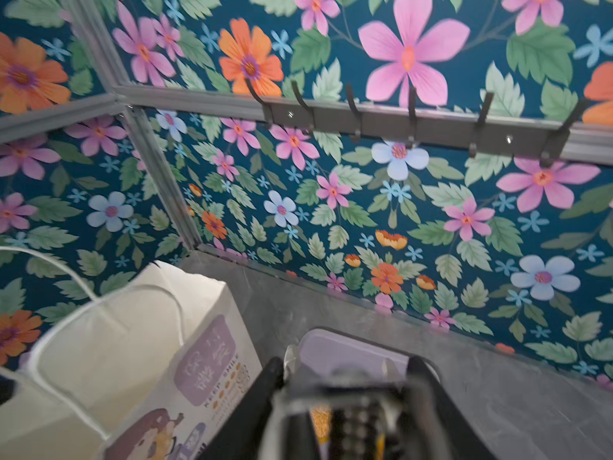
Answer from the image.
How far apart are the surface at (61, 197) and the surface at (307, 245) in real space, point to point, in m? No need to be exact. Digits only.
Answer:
0.50
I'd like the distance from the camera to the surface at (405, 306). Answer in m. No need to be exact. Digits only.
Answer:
0.55
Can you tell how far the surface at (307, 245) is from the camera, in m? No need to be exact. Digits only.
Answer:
0.61
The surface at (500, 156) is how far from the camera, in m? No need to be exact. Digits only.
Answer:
0.31
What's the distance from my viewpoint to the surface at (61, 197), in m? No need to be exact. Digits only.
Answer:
0.59
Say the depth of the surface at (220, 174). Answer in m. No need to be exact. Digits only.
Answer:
0.62
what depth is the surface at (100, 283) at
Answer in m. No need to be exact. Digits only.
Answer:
0.69
